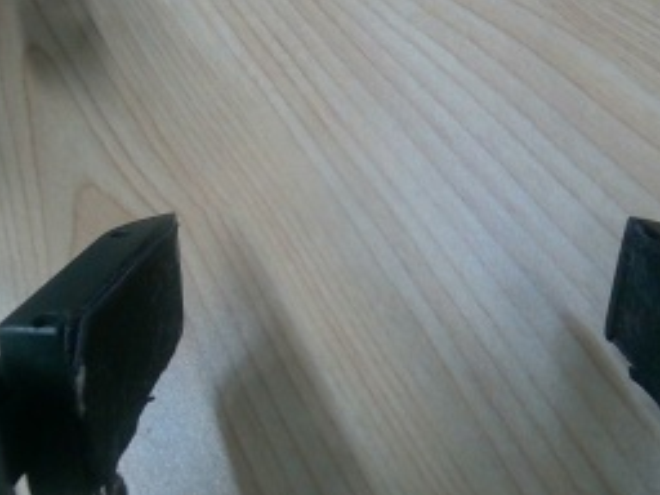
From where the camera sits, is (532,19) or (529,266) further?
(532,19)

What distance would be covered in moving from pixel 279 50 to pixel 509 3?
66mm

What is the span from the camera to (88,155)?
144mm

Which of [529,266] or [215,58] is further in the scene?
[215,58]

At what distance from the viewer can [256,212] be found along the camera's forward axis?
13.1 centimetres

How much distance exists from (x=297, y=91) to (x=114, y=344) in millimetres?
94

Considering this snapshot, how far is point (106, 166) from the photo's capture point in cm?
14.2

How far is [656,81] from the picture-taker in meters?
0.136

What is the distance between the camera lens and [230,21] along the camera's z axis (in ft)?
0.531

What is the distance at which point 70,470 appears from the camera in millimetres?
67

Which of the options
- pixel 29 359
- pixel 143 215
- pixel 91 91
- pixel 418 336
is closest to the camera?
pixel 29 359

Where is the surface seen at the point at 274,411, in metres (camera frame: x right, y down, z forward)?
(-0.011, 0.032, 0.110)

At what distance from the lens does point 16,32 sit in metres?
0.169

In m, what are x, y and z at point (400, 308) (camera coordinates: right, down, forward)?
(0.015, 0.013, 0.117)

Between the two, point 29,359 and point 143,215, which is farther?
point 143,215

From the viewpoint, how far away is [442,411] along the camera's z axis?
10.7 cm

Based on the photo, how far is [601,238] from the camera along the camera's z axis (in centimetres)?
11.9

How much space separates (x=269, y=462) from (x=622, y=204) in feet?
0.302

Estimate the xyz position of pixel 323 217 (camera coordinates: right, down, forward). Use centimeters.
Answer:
(-0.1, -0.7, 12.9)

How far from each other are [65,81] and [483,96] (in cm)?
11.5

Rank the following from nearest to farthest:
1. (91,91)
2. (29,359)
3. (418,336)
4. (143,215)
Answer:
(29,359), (418,336), (143,215), (91,91)

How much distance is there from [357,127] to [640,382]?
0.272ft

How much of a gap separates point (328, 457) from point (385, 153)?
0.070m
